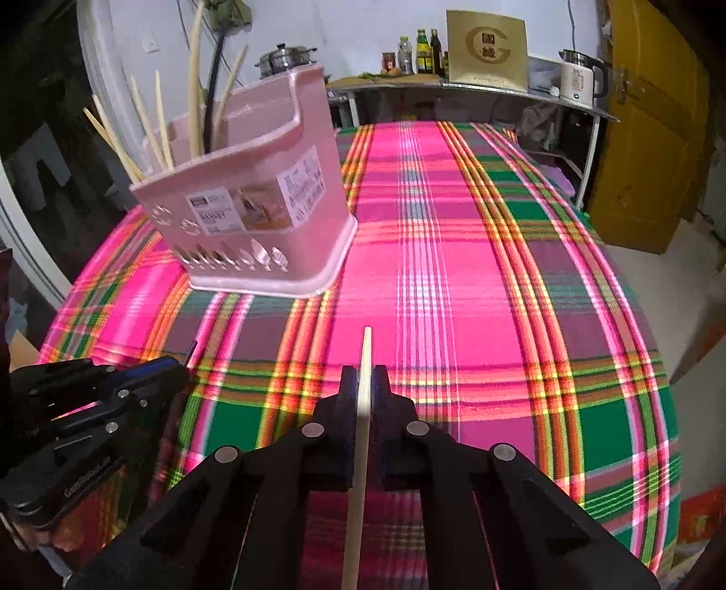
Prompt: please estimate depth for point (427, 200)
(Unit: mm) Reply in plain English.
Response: 245 mm or so.

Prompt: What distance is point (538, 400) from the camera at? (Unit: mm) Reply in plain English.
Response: Depth: 119 mm.

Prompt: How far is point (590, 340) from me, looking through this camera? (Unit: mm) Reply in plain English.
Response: Looks like 131 mm.

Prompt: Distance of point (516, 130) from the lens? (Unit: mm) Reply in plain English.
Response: Roughly 1005 mm.

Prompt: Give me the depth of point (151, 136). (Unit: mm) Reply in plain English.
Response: It's roughly 149 mm from the lens.

